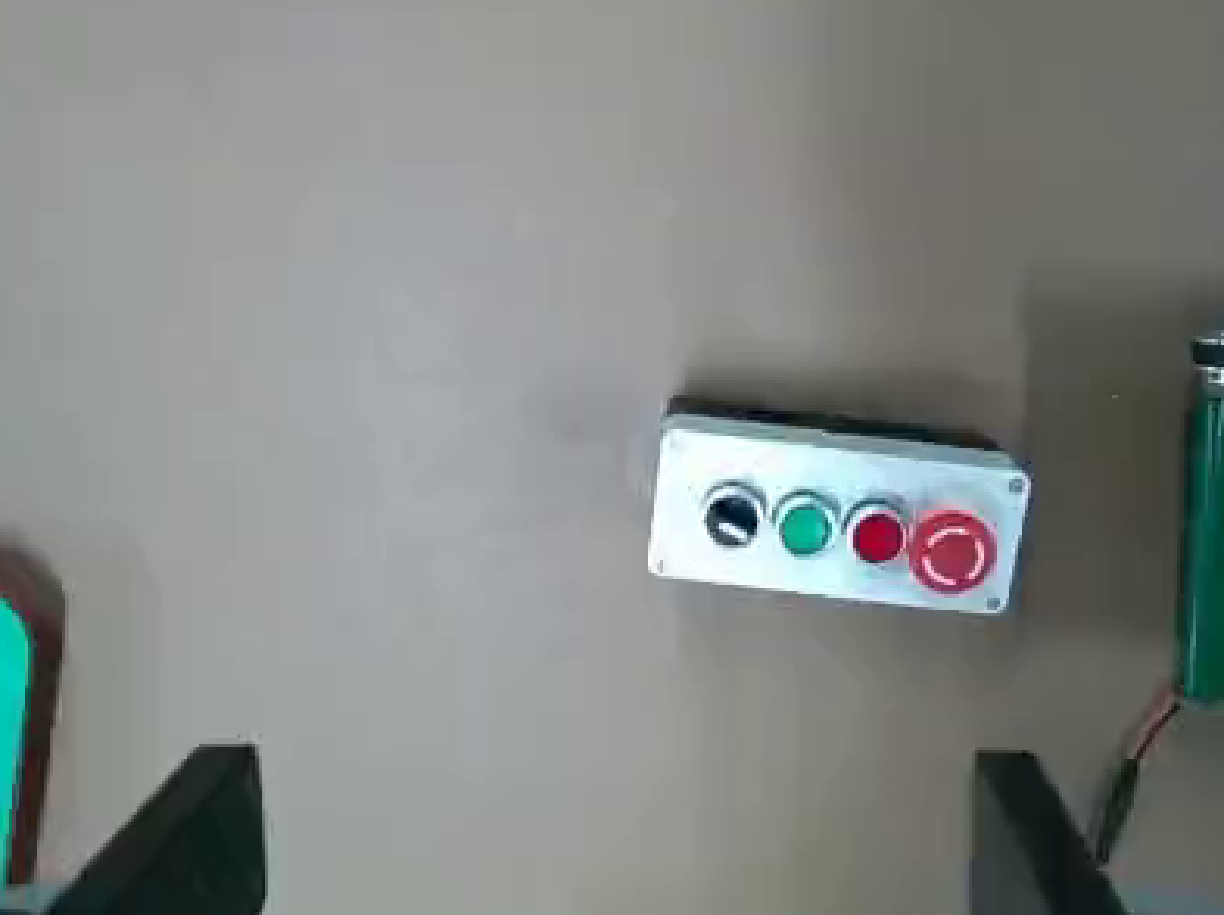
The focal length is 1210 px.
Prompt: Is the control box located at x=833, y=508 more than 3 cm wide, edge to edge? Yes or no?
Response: yes

